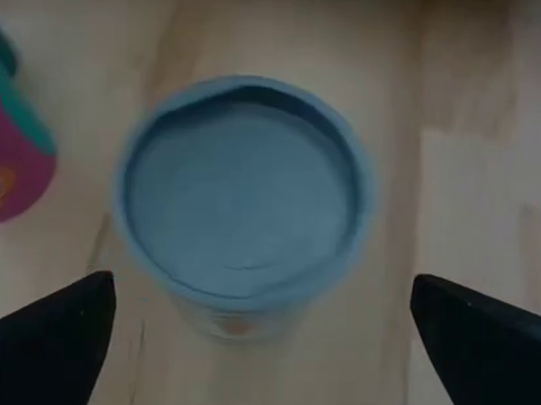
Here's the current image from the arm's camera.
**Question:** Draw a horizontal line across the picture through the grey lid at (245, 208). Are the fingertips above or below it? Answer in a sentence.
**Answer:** The fingertips appear below the grey lid at (245, 208) in the picture.

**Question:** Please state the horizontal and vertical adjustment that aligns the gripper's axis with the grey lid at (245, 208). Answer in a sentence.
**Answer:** To line the gripper up with the grey lid at (245, 208) in its own frame, it should move 0.7 centimeters left and 2.2 centimeters up.

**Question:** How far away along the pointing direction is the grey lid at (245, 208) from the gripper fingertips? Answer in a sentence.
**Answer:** The approach-axis offset between the TCP and the grey lid at (245, 208) is 0.5 centimeters.

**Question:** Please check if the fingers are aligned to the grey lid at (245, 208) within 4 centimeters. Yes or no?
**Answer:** Yes

